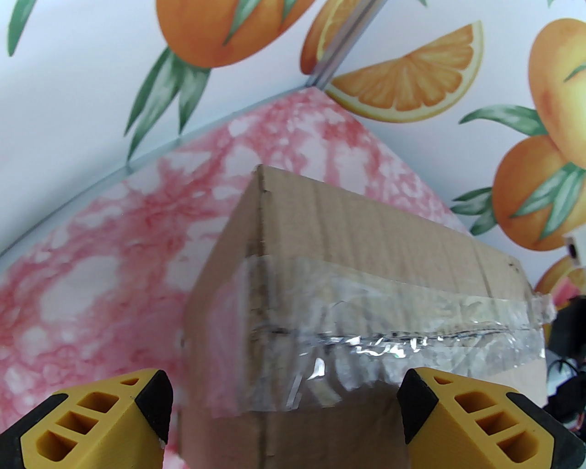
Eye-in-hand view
In the photo, does the box at [326, 290] need to be moved right or left to come in line with the stationary gripper?
(A) right (B) left
(B)
Estimate from the photo: is the cardboard at [287, 215] within 3.6 cm of the gripper's fingertips in a straight line?
(A) No (B) Yes
(A)
Which vertical direction in the frame gets the cardboard at [287, 215] over to the box at [326, 290]?
(A) up (B) down
(B)
